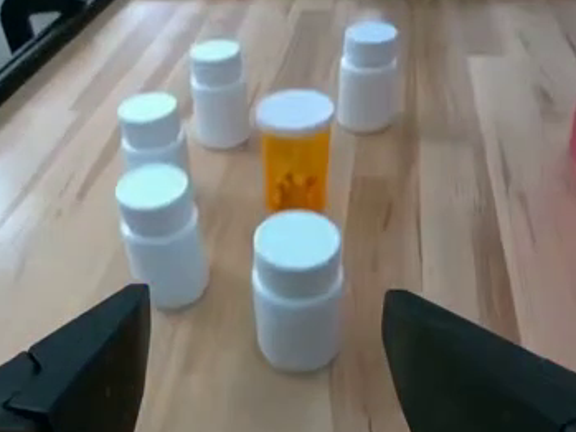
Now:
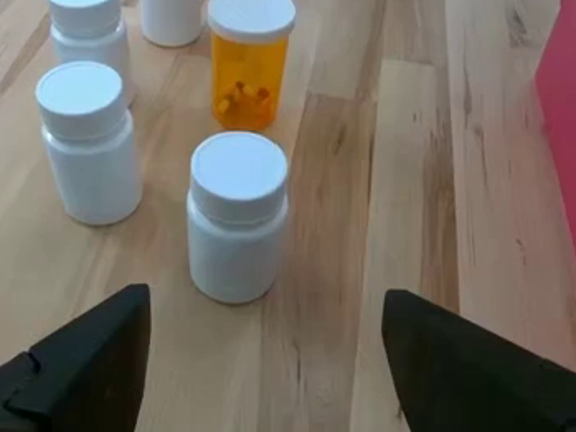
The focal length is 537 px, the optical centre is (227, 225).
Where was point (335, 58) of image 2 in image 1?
[375, 145]
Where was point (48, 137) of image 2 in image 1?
[126, 231]
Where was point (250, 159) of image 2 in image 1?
[304, 232]
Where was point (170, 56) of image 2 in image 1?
[224, 157]
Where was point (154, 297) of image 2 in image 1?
[225, 373]
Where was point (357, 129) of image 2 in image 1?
[402, 205]
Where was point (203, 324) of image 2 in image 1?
[274, 393]
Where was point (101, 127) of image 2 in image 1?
[171, 219]
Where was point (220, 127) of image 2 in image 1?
[276, 211]
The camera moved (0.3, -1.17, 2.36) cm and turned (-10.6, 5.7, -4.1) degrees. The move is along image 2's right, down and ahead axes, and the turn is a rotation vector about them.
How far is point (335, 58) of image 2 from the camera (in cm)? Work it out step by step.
Match in image 1: (375, 145)
Lens distortion: small
With the camera's turn undone = (375, 145) rotated by (10.6, -5.7, 4.1) degrees = (333, 52)
Disparity in y = 52 - 58 = -6 px, too small to triangulate
Depth by eye ≈ 35.5 cm
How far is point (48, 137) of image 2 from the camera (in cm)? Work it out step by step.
Match in image 1: (126, 231)
Lens distortion: small
With the camera's turn undone = (126, 231) rotated by (10.6, -5.7, 4.1) degrees = (71, 120)
Disparity in x = 71 - 48 = 23 px
Pixels from centre = 71 - 227 = -156 px
Depth = (focal length * move right - pixels from centre * move ahead) / disparity = (537 * 0.3 - (-156) * 2.36) / 23 = (161.1 - (-368.16)) / 23 = 529.26 / 23 = 23.0 cm
